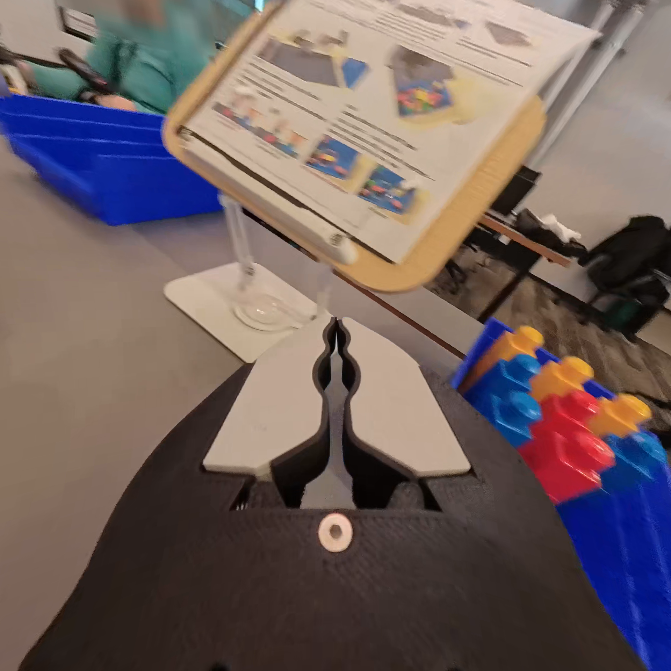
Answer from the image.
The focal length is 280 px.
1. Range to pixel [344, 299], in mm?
Approx. 503 millimetres.
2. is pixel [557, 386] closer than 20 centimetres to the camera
Nope.
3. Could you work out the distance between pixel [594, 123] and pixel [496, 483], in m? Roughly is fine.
Approx. 4.73 metres.
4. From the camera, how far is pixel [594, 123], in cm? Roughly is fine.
Approx. 307 centimetres.
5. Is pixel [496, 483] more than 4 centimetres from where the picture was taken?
Yep.
